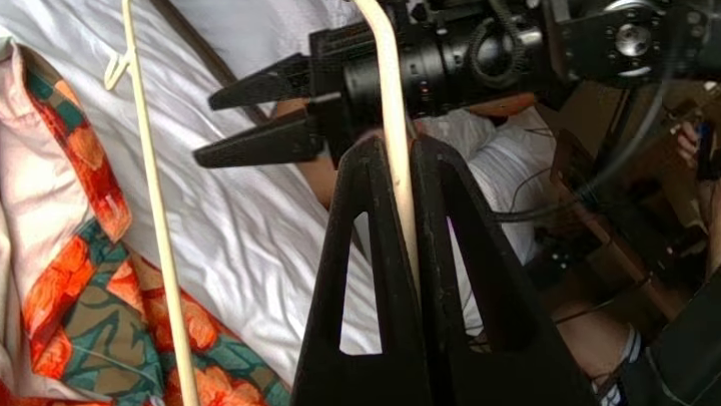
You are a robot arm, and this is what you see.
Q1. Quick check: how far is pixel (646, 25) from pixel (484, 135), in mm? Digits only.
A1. 1248

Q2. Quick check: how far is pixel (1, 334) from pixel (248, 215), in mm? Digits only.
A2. 344

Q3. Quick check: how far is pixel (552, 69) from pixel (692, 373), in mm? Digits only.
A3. 245

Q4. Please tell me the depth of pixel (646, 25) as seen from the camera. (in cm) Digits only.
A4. 30.7

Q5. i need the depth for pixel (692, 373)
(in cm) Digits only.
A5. 43.5

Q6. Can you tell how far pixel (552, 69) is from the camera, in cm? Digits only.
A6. 32.3

